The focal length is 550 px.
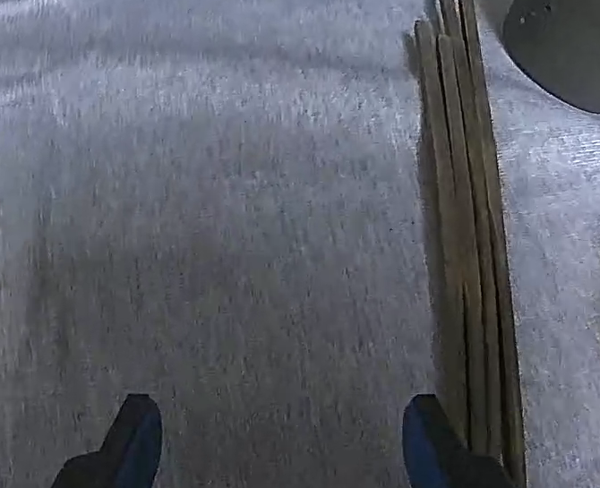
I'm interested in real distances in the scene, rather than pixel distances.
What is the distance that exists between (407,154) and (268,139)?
0.050 metres

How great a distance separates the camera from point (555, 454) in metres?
0.149

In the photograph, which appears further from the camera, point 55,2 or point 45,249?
point 55,2

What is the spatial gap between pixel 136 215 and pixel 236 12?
107 mm

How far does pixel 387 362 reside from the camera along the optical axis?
0.513 feet

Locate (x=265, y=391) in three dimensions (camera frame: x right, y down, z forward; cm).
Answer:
(-0.9, 4.1, 14.7)

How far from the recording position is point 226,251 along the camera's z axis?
0.166 meters

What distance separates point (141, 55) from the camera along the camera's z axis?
19.9 centimetres

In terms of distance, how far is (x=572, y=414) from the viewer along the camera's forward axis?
15.6 cm

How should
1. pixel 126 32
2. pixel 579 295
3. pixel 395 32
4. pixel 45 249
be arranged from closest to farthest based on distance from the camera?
pixel 45 249 < pixel 579 295 < pixel 126 32 < pixel 395 32

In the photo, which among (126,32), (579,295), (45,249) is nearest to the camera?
(45,249)

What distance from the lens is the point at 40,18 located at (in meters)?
0.204

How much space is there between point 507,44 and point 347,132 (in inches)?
4.18

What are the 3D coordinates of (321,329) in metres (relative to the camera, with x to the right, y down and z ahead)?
(0.006, 0.025, 0.158)

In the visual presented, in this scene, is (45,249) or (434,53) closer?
(45,249)

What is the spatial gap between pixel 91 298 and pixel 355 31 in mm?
155

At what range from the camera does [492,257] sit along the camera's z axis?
17.6cm

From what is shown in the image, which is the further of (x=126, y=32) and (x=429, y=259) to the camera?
(x=126, y=32)

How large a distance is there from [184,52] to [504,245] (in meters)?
0.139

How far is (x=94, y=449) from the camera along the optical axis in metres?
0.132

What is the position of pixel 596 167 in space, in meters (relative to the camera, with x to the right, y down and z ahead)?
(0.127, -0.033, 0.209)

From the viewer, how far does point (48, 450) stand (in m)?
0.129
